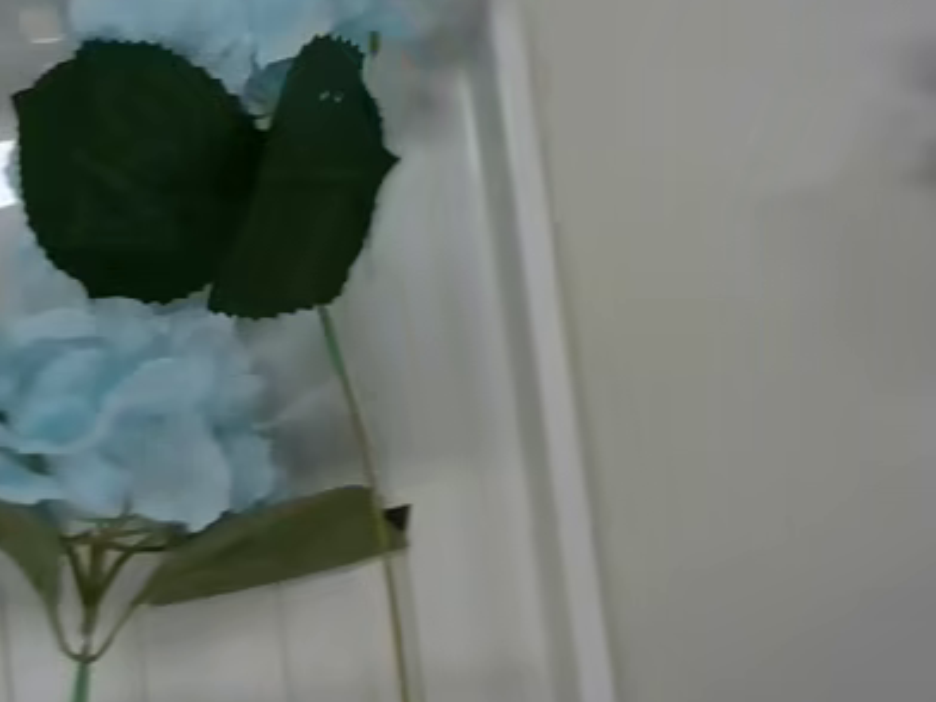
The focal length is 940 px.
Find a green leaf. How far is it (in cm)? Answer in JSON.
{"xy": [113, 170], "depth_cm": 28.0}
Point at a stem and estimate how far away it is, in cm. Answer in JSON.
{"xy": [385, 552], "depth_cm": 37.0}
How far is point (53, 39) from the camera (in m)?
0.362
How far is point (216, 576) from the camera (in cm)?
33.3
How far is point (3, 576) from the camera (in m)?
0.363
